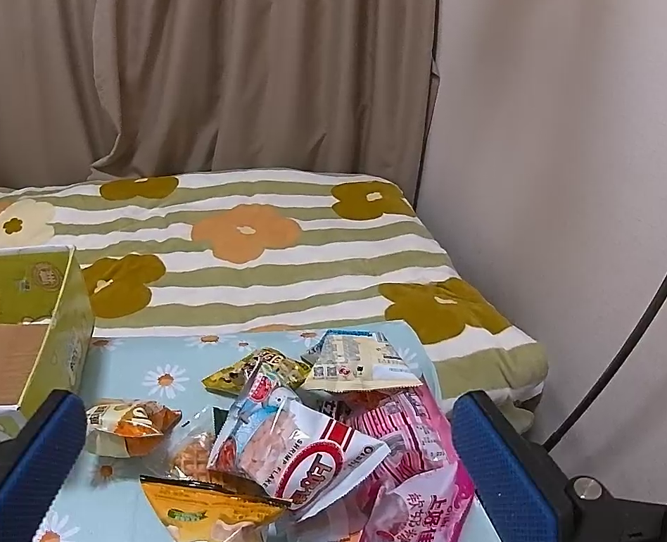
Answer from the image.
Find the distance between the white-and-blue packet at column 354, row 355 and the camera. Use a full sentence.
The z-distance from the camera to the white-and-blue packet at column 354, row 355 is 44.8 cm.
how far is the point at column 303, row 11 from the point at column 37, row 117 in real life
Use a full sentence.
Measured in 3D, the distance from the point at column 37, row 117 to the point at column 303, row 11 is 104.4 cm.
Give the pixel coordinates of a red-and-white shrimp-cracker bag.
column 308, row 457
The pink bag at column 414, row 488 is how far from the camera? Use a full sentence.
Along the camera's viewing axis, the pink bag at column 414, row 488 is 32.6 cm out.
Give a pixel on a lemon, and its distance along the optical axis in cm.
I can't spot any lemon.
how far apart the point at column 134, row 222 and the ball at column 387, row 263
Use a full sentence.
This image doesn't seem to have a ball in it.
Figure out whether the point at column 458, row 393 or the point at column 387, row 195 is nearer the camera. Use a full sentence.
In this photo, of the point at column 387, row 195 and the point at column 458, row 393, the one closer to the camera is the point at column 458, row 393.
